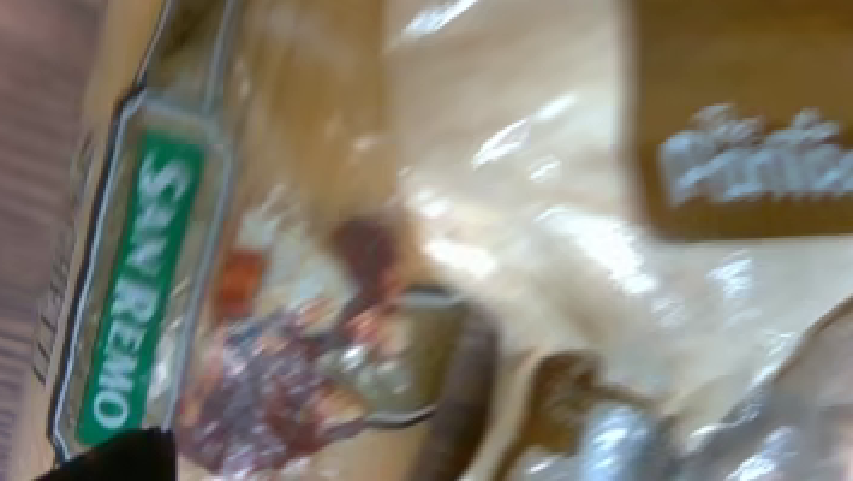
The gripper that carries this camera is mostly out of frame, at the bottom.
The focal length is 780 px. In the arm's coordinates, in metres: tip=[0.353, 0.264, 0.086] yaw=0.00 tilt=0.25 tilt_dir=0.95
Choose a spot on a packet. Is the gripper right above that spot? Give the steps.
Packet: pixel (255, 325)
Spot straight below the gripper: (479, 301)
Gap right in the picture ≈ -0.042 m
Gap up in the picture ≈ -0.001 m
Picture right, in the arm's axes = (cos(yaw), sin(yaw)) = (cos(0.00), sin(0.00)) = (1.000, 0.000)
Picture up, in the arm's axes = (-sin(yaw), cos(yaw)) = (0.000, 1.000)
Move = gap right * picture right + gap up * picture up = -0.042 * (1.000, 0.000) + (-0.001) * (0.000, 1.000) = (-0.042, -0.001) m
Goal = tip + move = (0.353, 0.264) + (-0.042, -0.001) = (0.311, 0.263) m
Length of the move = sqrt((-0.042)^2 + (-0.001)^2) = 0.042 m
Lined up (within 0.02 m)? 0.042 >= 0.02, so no
